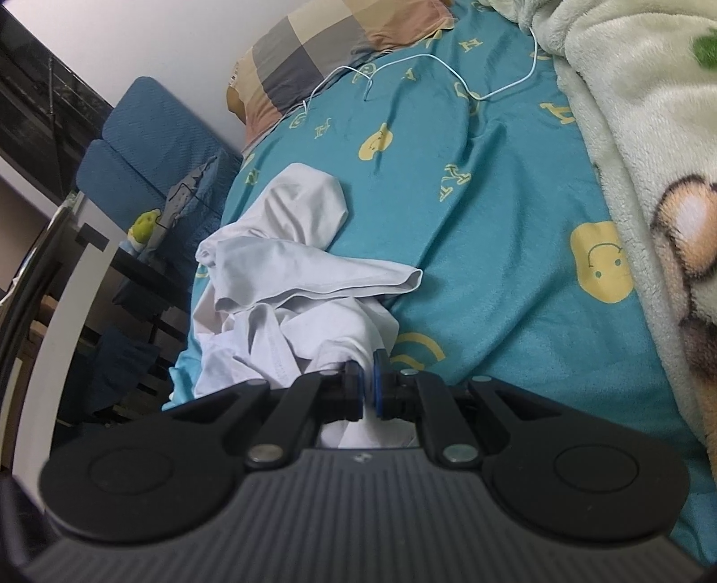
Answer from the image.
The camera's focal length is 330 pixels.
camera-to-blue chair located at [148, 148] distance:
1.12 meters
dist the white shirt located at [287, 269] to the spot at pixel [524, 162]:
0.26 meters
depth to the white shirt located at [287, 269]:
0.26 meters
